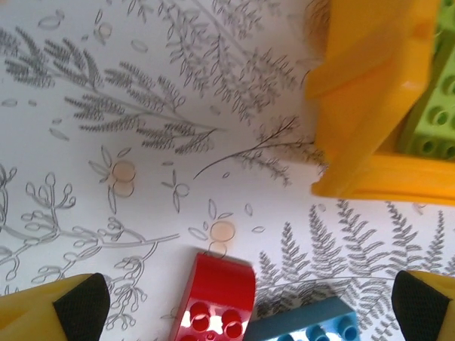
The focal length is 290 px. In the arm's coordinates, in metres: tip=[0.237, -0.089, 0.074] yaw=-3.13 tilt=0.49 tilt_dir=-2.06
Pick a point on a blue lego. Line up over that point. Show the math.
Blue lego: at (302, 332)
Where the gripper would land: (218, 241)
Offset right in the picture ≈ 0.038 m
Offset up in the picture ≈ -0.045 m
Picture right, in the arm's axes = (cos(yaw), sin(yaw)) = (cos(-3.13), sin(-3.13)) = (-1.000, -0.012)
Picture up, in the arm's axes = (-sin(yaw), cos(yaw)) = (0.012, -1.000)
Move = offset right × picture right + offset up × picture up = 0.038 × (-1.000, -0.012) + (-0.045) × (0.012, -1.000) = (-0.039, 0.045) m
Goal = tip + move = (0.237, -0.089) + (-0.039, 0.045) = (0.198, -0.044) m
Distance to move = √((-0.039)² + 0.045²) = 0.060 m
Lined up before the move (within 0.02 m)? 0.060 ≥ 0.02, so no
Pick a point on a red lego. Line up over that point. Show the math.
Red lego: at (214, 306)
Where the gripper would land: (218, 241)
Offset right in the picture ≈ -0.005 m
Offset up in the picture ≈ -0.026 m
Picture right, in the arm's axes = (cos(yaw), sin(yaw)) = (cos(-3.13), sin(-3.13)) = (-1.000, -0.012)
Picture up, in the arm's axes = (-sin(yaw), cos(yaw)) = (0.012, -1.000)
Move = offset right × picture right + offset up × picture up = -0.005 × (-1.000, -0.012) + (-0.026) × (0.012, -1.000) = (0.005, 0.026) m
Goal = tip + move = (0.237, -0.089) + (0.005, 0.026) = (0.242, -0.063) m
Distance to move = √(0.005² + 0.026²) = 0.026 m
Lined up before the move (within 0.02 m)? 0.026 ≥ 0.02, so no
